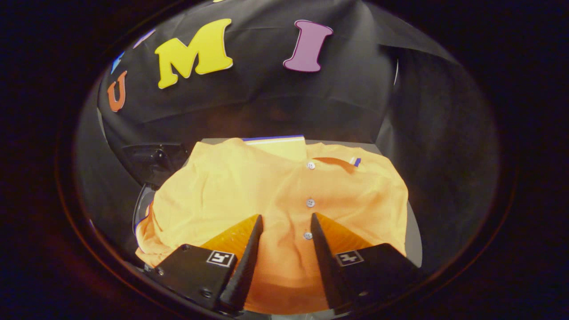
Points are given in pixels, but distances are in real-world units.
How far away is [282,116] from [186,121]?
1.580 ft

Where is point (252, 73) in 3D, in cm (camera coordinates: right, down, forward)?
(-13.5, -37.9, 42.0)

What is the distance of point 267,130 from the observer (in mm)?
668

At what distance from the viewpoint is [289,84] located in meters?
0.49

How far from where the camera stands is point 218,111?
0.54 m

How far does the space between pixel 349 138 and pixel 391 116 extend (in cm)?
26.6

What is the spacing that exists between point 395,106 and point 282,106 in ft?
1.50

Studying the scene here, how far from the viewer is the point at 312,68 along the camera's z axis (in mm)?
429

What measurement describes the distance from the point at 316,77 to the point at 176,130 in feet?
2.42

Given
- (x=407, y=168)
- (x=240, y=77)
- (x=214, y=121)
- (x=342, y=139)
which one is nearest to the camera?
(x=407, y=168)

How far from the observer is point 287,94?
52.3 centimetres

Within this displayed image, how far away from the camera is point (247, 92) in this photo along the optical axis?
49.1cm

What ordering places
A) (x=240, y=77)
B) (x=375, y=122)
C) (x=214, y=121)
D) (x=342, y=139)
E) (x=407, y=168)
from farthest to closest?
(x=342, y=139) > (x=214, y=121) > (x=375, y=122) > (x=240, y=77) > (x=407, y=168)

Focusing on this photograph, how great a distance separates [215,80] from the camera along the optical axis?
16.20 inches

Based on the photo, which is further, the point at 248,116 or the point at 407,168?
the point at 248,116

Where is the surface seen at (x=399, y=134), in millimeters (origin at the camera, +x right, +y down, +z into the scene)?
(388, -110, 377)

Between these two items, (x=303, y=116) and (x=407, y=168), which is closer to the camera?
(x=407, y=168)

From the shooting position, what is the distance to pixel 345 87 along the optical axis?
1.508ft

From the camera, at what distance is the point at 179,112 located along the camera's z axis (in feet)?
1.60

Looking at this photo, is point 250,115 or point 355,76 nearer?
point 355,76

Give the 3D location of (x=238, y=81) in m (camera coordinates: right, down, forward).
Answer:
(-0.193, -0.355, 0.438)

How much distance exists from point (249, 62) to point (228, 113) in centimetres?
27.3

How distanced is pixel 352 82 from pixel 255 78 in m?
0.37
